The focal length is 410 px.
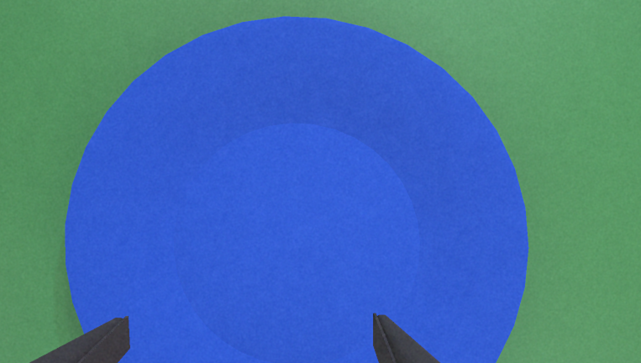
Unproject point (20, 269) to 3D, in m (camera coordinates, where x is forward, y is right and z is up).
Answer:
(0.229, -0.170, -0.050)

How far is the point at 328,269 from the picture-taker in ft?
0.74

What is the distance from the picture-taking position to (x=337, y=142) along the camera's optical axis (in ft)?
0.72

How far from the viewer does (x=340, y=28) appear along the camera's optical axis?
199mm

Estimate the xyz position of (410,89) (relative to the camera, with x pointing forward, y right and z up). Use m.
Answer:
(0.206, 0.045, 0.046)

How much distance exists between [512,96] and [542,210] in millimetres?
65

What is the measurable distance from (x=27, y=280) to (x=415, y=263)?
0.22 meters

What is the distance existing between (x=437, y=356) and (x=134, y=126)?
19.9cm

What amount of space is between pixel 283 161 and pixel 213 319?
0.10 metres

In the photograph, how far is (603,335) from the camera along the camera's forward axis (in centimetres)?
23.4

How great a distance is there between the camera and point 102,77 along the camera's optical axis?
0.724 feet

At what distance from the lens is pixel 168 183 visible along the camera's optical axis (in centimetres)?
21.8

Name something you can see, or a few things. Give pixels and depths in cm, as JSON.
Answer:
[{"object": "plate", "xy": [296, 212], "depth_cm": 22.3}]

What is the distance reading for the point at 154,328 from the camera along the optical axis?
0.724 ft

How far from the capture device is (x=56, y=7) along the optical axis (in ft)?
0.71
